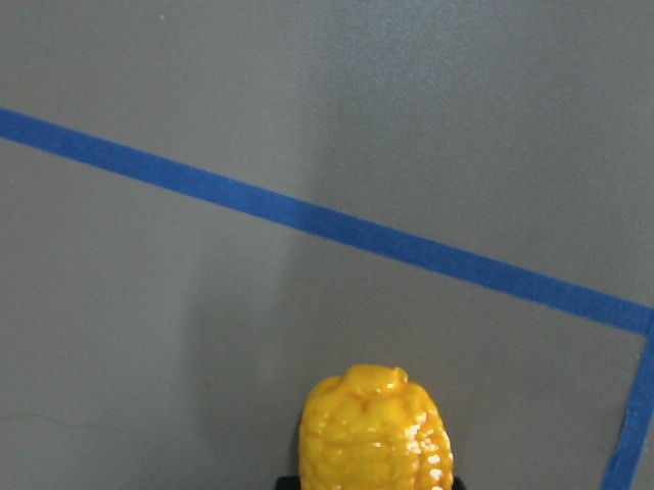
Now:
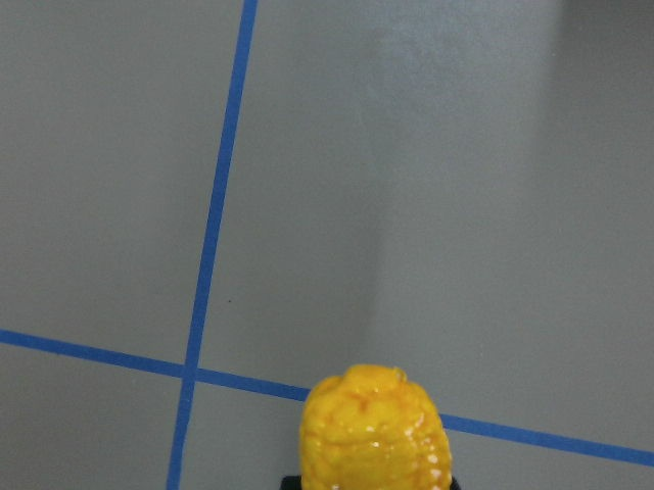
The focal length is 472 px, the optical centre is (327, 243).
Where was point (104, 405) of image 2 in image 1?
out of view
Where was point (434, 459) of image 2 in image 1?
moved
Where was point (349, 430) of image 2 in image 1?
moved
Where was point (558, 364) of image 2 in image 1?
[312, 60]
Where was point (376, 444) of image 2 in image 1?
moved
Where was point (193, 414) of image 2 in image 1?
out of view
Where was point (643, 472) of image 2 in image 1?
[451, 295]
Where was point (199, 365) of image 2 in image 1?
out of view
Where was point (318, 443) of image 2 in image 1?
moved
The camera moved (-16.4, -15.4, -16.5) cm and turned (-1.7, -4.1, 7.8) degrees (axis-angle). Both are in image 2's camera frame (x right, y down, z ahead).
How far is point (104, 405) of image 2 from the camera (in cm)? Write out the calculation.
Same point in image 1: out of view, so can't triangulate
Depth ≈ 35.4 cm
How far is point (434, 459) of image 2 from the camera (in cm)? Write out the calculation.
Same point in image 1: it moved, so can't triangulate
Depth ≈ 15.6 cm
